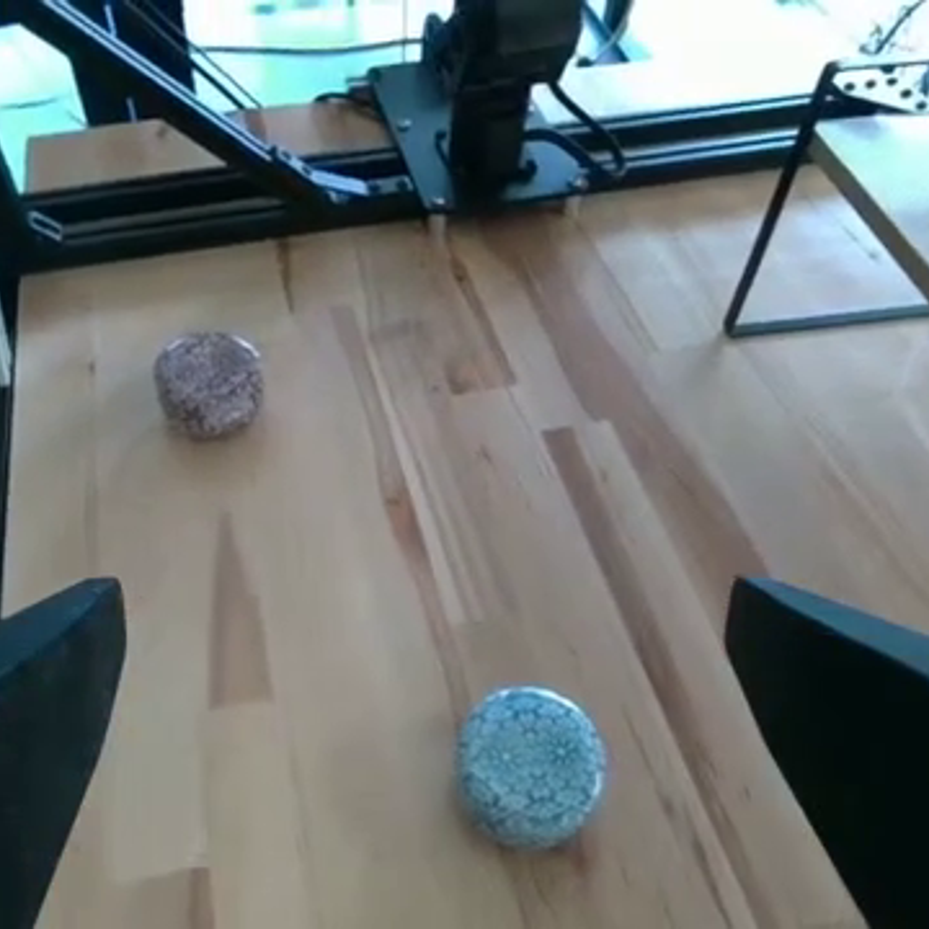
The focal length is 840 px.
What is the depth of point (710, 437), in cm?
50.7
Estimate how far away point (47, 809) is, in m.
0.09
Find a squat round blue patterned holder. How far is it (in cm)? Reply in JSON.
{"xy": [530, 744], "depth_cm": 35.3}
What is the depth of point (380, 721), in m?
0.40
